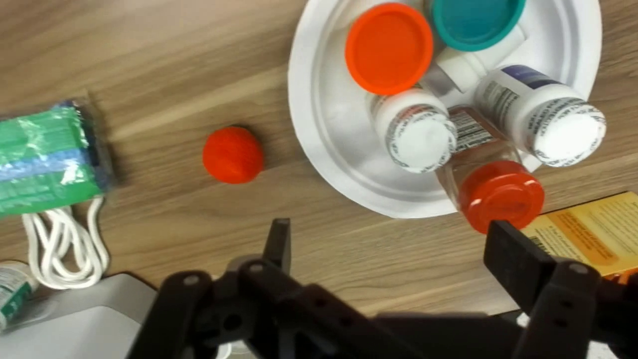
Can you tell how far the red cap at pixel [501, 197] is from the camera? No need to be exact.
Around 8 in.

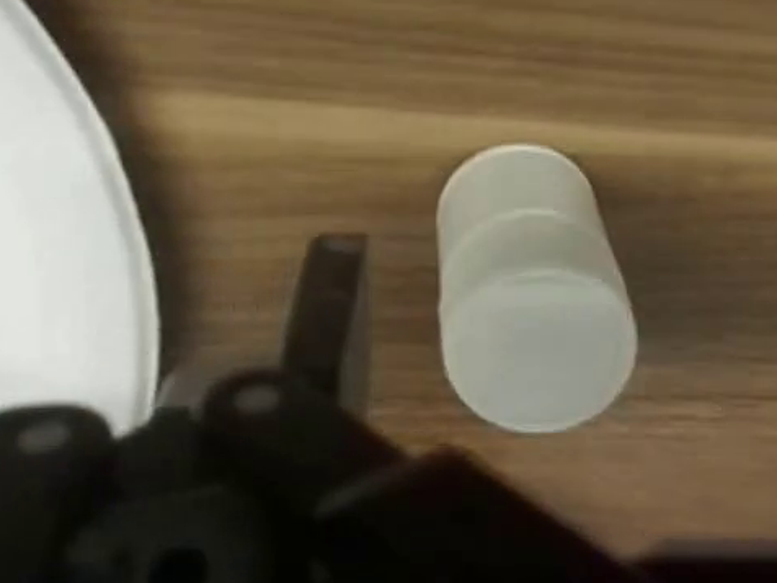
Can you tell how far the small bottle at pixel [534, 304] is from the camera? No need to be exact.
Around 8 in.

